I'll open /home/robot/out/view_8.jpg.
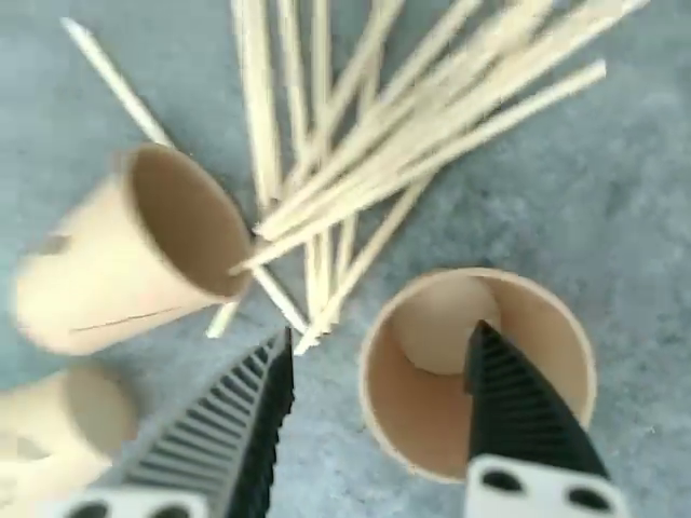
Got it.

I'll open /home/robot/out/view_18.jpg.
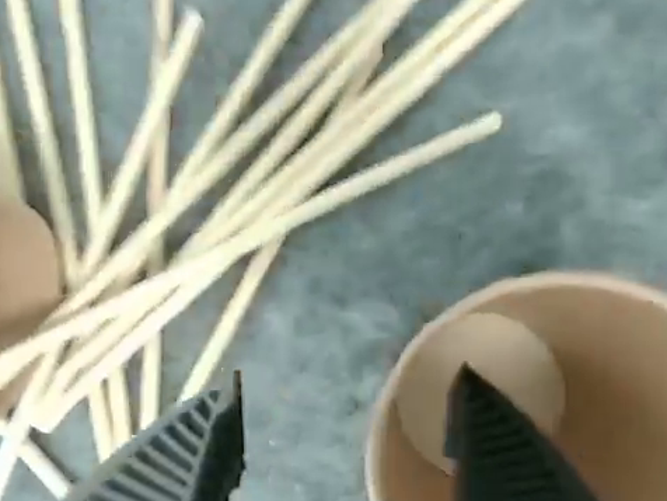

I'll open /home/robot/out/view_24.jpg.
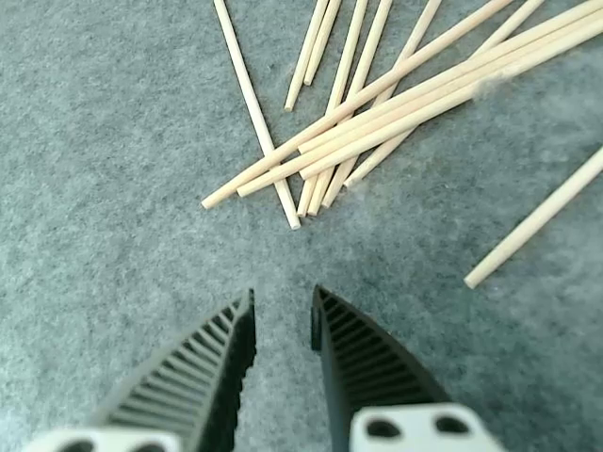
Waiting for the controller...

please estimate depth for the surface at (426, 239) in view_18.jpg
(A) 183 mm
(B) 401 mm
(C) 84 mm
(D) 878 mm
(A)
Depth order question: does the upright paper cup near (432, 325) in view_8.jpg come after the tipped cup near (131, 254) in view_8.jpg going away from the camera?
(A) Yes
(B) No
(A)
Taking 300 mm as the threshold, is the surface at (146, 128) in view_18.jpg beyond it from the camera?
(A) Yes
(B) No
(B)
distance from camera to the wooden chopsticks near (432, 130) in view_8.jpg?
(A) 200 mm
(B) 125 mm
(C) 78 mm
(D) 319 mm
(A)
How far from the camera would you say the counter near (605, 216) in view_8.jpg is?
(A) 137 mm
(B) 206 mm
(B)
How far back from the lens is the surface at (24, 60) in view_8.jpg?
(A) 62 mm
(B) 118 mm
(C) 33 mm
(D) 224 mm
(D)
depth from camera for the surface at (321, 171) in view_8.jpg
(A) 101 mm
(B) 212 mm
(B)
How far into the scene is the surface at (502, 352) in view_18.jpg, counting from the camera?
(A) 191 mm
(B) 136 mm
(A)
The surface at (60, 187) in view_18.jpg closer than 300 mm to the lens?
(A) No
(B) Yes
(B)
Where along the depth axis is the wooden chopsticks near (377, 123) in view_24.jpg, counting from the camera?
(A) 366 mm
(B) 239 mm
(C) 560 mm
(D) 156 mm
(D)
